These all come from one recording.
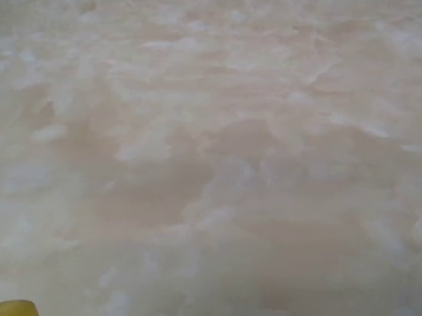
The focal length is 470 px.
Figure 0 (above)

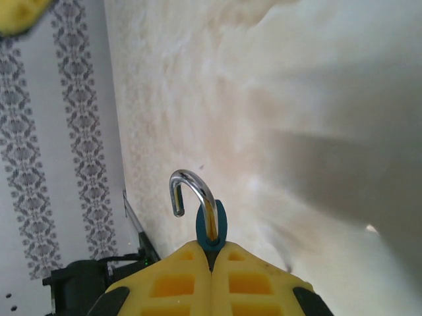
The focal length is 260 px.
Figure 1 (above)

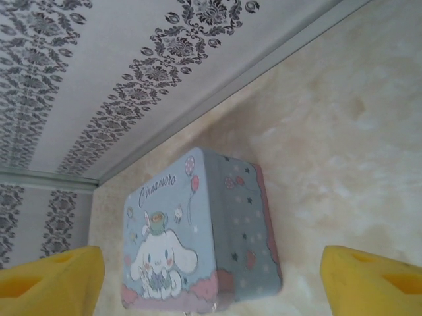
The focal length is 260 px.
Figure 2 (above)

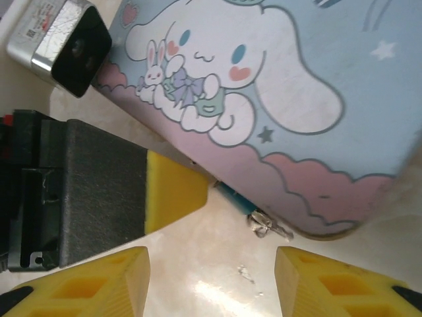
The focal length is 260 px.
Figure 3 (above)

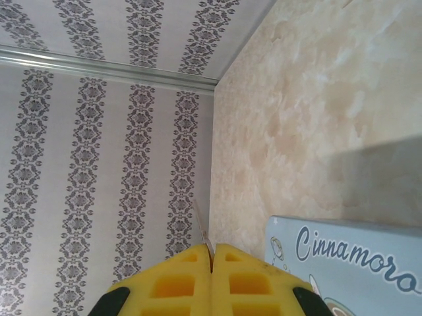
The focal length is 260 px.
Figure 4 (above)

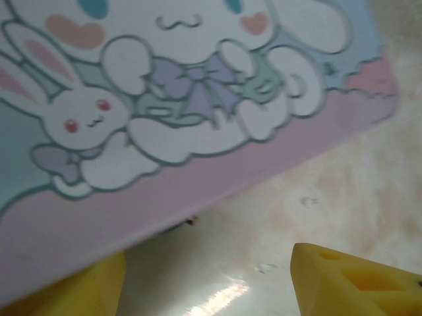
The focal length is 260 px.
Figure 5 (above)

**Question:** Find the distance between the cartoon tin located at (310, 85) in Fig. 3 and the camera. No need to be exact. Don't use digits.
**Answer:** eighty-six millimetres

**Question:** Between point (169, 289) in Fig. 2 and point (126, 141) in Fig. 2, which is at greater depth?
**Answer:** point (126, 141) in Fig. 2

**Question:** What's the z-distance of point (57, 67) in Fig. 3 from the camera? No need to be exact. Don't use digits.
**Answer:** one hundred twenty-six millimetres

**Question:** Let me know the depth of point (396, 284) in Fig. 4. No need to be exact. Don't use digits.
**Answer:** one hundred seven millimetres

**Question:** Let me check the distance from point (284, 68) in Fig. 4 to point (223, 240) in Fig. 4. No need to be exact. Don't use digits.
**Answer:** three hundred seventy-three millimetres

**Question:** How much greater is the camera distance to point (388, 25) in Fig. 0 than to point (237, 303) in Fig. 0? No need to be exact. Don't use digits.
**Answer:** one hundred twenty-three millimetres

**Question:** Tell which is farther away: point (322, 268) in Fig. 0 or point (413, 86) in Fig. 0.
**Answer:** point (413, 86) in Fig. 0

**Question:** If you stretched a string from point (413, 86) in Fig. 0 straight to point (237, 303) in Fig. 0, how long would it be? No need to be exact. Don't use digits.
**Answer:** one hundred sixty-eight millimetres

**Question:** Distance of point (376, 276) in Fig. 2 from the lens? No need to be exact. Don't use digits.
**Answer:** sixty-eight millimetres

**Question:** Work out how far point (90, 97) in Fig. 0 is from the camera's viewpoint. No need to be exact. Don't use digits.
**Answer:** two hundred eighty millimetres

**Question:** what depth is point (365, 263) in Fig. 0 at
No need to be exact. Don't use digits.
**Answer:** one hundred ninety-one millimetres

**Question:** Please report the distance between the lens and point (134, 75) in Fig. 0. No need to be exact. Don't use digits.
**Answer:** two hundred ninety-one millimetres

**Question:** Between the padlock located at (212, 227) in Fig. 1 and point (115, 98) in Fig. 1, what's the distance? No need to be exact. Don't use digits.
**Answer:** five hundred forty-seven millimetres

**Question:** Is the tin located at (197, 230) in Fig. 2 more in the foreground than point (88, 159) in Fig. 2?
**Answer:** yes

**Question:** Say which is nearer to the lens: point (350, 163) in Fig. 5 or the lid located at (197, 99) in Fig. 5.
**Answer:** the lid located at (197, 99) in Fig. 5

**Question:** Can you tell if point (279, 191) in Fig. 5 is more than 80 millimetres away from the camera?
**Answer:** yes

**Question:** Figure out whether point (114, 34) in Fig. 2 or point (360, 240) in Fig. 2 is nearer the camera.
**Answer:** point (360, 240) in Fig. 2

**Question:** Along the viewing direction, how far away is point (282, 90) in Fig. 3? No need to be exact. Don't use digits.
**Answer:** ninety-one millimetres

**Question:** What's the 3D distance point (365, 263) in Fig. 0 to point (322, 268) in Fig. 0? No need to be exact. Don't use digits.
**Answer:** nineteen millimetres

